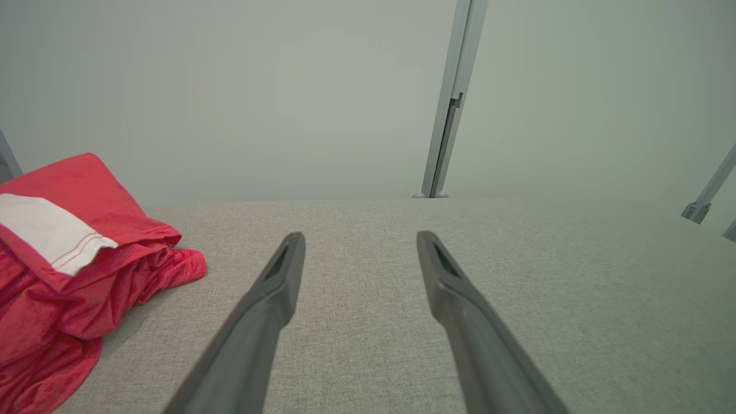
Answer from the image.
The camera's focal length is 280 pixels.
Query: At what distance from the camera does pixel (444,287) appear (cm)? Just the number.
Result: 7.6
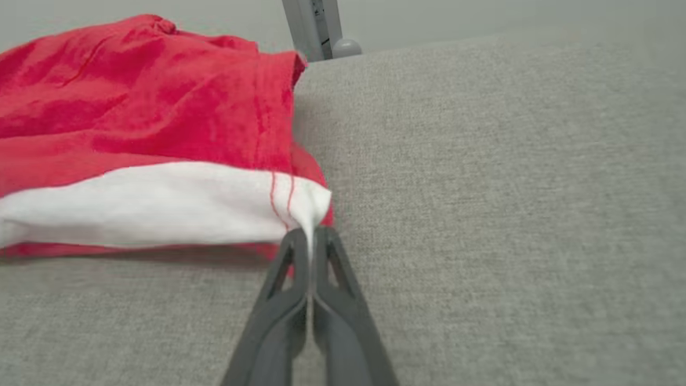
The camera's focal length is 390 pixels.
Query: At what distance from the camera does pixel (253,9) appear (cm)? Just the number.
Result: 49.0
